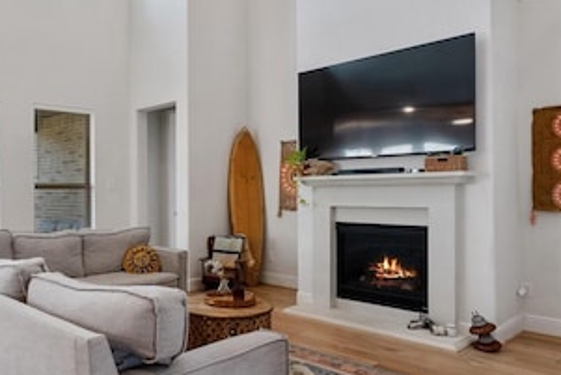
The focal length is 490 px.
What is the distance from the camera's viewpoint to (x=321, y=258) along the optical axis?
15.8 feet

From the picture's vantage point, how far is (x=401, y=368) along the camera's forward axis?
351 cm

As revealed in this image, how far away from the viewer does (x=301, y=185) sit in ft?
16.4

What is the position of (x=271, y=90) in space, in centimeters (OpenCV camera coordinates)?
(-18, -120, 623)

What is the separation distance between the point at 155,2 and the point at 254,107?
1809mm

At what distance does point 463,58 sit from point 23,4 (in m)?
4.44

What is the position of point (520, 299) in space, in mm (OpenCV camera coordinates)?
(1828, 898, 4588)

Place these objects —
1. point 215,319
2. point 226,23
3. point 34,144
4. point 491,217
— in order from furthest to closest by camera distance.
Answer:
point 226,23, point 34,144, point 491,217, point 215,319

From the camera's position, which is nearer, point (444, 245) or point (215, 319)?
point (215, 319)

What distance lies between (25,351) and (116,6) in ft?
18.3

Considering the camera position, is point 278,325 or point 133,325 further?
point 278,325

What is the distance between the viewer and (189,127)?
5.64 metres

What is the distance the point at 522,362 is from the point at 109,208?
4.39 meters

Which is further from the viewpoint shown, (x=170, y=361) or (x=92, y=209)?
(x=92, y=209)

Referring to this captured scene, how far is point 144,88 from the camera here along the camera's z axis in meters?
6.05

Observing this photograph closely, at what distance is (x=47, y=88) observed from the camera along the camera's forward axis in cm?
528

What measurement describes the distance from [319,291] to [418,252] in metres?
0.94

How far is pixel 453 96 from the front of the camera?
4203 mm

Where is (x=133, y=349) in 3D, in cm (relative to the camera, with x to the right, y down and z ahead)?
(-45, 49, 144)

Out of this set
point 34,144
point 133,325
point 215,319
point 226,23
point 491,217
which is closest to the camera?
point 133,325

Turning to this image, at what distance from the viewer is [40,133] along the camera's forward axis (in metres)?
5.28

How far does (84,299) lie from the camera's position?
1.58 m

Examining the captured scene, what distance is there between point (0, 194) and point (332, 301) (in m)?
3.62
